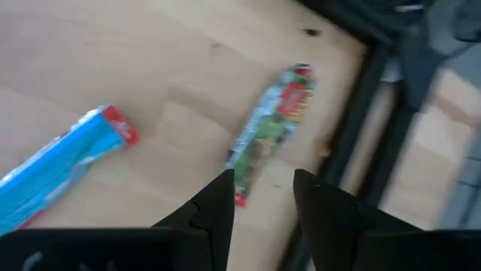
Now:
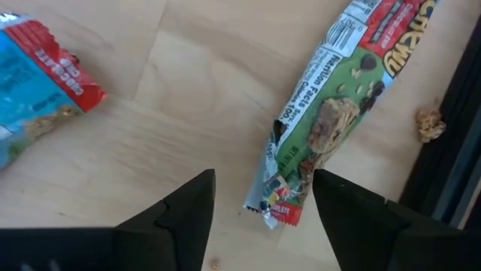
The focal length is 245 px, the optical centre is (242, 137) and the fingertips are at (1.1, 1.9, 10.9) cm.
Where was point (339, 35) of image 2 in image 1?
[264, 102]
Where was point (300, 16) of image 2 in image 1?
[244, 90]
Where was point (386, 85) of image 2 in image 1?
[290, 130]
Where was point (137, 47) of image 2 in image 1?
[155, 109]
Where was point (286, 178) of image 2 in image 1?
[236, 181]
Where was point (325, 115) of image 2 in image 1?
[257, 147]
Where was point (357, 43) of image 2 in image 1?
[273, 107]
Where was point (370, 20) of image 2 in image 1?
[280, 96]
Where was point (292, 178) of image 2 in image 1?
[239, 180]
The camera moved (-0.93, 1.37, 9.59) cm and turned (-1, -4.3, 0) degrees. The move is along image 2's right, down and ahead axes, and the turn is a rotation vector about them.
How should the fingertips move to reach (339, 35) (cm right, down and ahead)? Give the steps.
Match in image 1: (264, 102)
Lens distortion: small
Corrected for the turn = (264, 102) rotated by (1, 4.3, 0) degrees = (283, 97)
Shift in y = 97 - 35 = 62 px
Pixels from centre = 97 - 137 = -40 px
Depth = (focal length * move down - pixels from centre * move ahead) / shift = (245 * 1.37 - (-40) * 9.59) / 62 = (335.65 - (-383.6)) / 62 = 719.25 / 62 = 11.6 cm
Right of the camera = (x - centre x) * depth / focal length = (339 - 242) * 11.6 / 245 = 4.6 cm
Down from the camera = (y - centre y) * depth / focal length = (35 - 137) * 11.6 / 245 = -4.8 cm
Offset = (right, down, depth) - fingertips = (4.6, -4.8, 11.6) - (1.1, 1.9, 10.9) = (3.5, -6.7, 0.7) cm
Between the fingers? no
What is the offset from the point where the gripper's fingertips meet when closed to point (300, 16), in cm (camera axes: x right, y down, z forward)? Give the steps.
Match in image 1: (244, 90)
Lens distortion: small
Corrected for the turn = (244, 90) rotated by (1, 4.3, 0) degrees = (262, 85)
Shift in y = 85 - 16 = 69 px
Pixels from centre = 85 - 137 = -52 px
Depth = (focal length * move down - pixels from centre * move ahead) / shift = (245 * 1.37 - (-52) * 9.59) / 69 = (335.65 - (-498.68)) / 69 = 834.33 / 69 = 12.1 cm
Right of the camera = (x - centre x) * depth / focal length = (300 - 242) * 12.1 / 245 = 2.9 cm
Down from the camera = (y - centre y) * depth / focal length = (16 - 137) * 12.1 / 245 = -6.0 cm
Offset = (right, down, depth) - fingertips = (2.9, -6.0, 12.1) - (1.1, 1.9, 10.9) = (1.8, -7.9, 1.2) cm
Between the fingers? no
